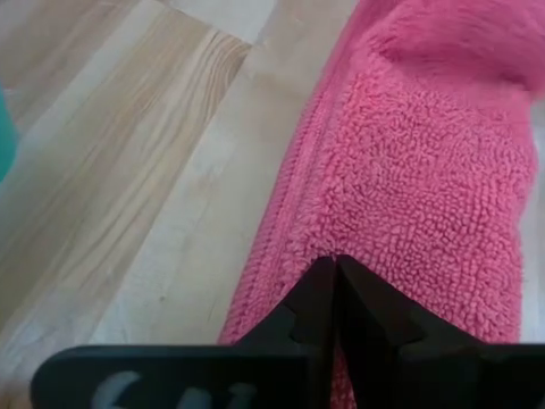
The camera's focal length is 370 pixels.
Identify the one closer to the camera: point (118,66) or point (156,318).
point (156,318)
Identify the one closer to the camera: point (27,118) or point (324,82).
point (27,118)
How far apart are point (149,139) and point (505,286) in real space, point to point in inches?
4.9 inches
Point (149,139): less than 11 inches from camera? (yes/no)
yes
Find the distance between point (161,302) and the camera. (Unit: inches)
3.9 inches
